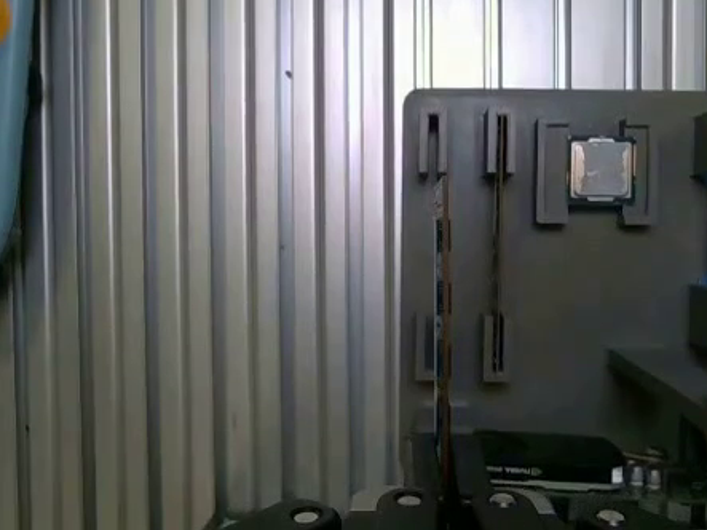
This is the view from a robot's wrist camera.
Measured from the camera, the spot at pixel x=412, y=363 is 13.9 inches away.
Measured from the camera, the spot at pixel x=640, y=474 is 11.0 inches away.
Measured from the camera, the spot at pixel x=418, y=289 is 13.9 inches away.
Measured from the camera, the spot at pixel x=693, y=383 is 9.9 inches away.
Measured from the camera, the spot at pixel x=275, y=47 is 14.2 inches away.
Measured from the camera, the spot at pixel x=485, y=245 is 13.6 inches away.
